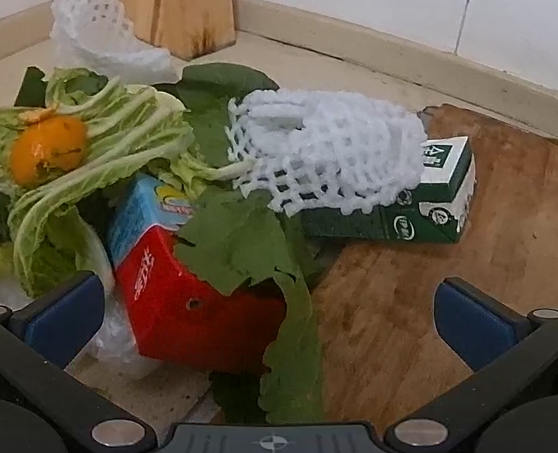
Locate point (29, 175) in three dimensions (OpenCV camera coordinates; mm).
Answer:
(-122, -22, 229)

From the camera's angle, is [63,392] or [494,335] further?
[494,335]

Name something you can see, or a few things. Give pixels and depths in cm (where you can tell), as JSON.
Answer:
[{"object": "red carton", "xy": [185, 289], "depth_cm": 18.2}, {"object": "white foam net", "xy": [329, 145]}, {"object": "green carton", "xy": [419, 221], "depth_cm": 26.6}, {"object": "dark green leaf", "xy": [268, 269], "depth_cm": 19.3}]

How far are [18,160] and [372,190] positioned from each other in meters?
0.170

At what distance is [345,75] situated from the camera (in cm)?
53.0

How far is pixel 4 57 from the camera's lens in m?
0.509

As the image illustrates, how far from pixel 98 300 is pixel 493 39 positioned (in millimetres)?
480

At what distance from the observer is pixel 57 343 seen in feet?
0.339

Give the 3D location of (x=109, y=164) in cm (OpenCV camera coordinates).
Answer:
(-8.1, -2.9, 23.5)

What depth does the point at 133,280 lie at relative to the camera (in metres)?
0.214

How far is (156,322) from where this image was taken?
0.606ft

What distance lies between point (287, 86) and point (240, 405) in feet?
1.189

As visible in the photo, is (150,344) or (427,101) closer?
(150,344)

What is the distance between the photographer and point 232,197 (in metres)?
0.227

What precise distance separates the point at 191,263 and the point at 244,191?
0.163 ft

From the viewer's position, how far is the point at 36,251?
216mm

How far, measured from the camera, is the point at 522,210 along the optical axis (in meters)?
0.336

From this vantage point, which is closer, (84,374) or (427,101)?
(84,374)
